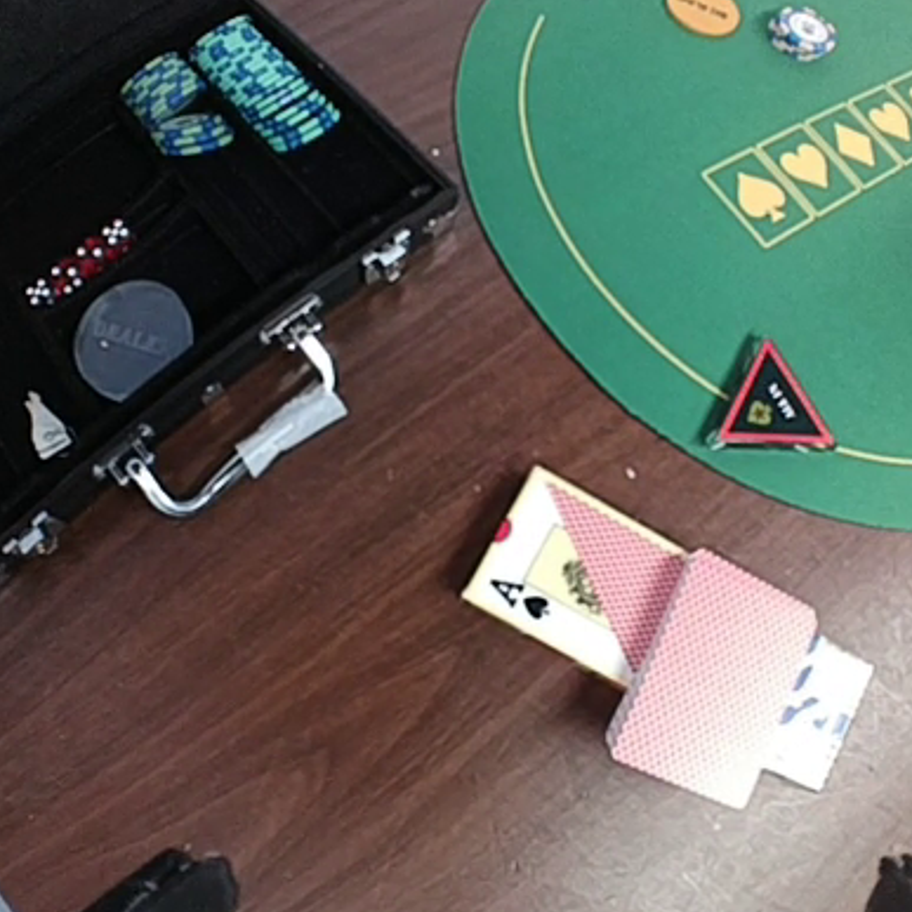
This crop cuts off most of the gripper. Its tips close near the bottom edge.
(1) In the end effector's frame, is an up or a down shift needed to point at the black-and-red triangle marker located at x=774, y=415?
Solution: Shift down.
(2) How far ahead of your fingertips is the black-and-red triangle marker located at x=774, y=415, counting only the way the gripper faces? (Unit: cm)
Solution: Looks like 29.2 cm.
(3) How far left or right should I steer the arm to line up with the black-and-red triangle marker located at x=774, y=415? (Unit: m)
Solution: From here, 0.114 m to the right.
